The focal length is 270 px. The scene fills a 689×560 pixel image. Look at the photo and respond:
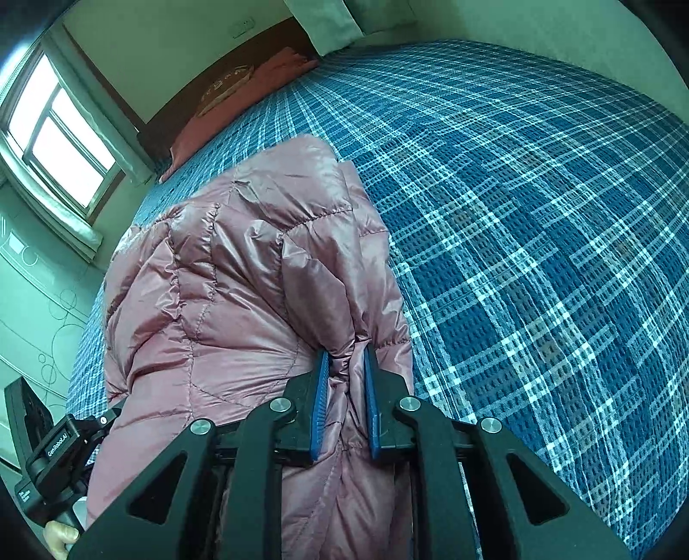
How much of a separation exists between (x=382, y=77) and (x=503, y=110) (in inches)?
11.29

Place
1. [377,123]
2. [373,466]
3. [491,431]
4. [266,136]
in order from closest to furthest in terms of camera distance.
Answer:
[491,431], [373,466], [377,123], [266,136]

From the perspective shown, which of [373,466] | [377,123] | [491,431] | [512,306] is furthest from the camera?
[377,123]

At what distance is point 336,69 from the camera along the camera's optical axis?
624 millimetres

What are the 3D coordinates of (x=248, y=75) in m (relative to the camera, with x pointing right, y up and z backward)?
(-0.477, 1.031, -0.894)

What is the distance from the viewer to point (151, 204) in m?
0.850

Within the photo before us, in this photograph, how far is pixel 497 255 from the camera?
0.427 ft

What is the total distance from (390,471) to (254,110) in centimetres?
107.1

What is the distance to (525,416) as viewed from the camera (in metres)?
0.085

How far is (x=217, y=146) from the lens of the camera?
2.220ft

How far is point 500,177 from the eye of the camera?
0.153 meters

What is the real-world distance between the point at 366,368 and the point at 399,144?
20.9cm

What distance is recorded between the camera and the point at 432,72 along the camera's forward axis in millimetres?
296

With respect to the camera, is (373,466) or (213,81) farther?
(213,81)

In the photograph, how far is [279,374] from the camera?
11.6 cm

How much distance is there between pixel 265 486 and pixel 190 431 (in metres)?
0.032

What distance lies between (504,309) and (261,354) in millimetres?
121

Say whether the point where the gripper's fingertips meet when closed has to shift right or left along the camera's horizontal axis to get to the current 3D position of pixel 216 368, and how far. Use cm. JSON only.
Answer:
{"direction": "left", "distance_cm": 6.8}

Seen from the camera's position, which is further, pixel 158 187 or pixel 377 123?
pixel 158 187

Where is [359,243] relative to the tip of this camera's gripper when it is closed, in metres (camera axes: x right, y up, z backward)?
(0.005, 0.060, -0.003)

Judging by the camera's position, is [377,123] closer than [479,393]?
No

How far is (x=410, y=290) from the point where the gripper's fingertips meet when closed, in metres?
0.051

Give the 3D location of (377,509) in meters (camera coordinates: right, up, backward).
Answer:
(0.011, -0.086, -0.077)

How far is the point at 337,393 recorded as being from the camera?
0.337 ft

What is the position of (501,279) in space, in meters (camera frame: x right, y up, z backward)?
(0.080, 0.006, -0.123)

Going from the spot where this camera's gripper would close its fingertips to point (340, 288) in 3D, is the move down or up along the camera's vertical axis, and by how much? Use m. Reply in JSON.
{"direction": "up", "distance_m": 0.037}

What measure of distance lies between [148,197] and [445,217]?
1522 millimetres
